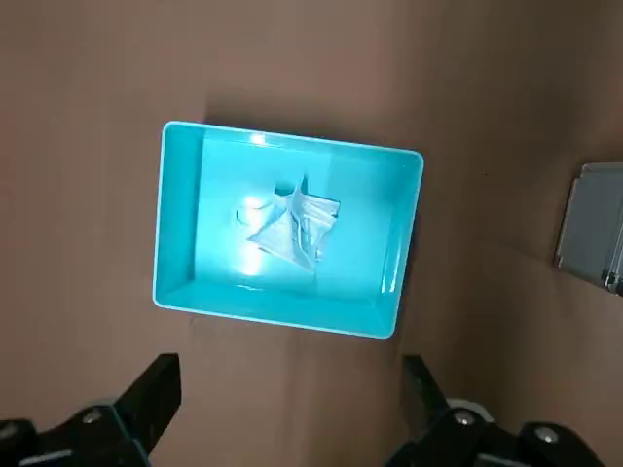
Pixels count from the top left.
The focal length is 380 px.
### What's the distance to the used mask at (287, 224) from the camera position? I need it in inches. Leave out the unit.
20.3

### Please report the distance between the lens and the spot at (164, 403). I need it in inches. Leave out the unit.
5.0

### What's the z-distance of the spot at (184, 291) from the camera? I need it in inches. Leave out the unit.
21.8

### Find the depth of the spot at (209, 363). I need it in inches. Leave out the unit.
24.3

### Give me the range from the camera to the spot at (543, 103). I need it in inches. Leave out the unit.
21.1

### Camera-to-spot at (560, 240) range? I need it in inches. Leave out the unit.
22.0

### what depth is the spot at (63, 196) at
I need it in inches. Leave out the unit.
23.0

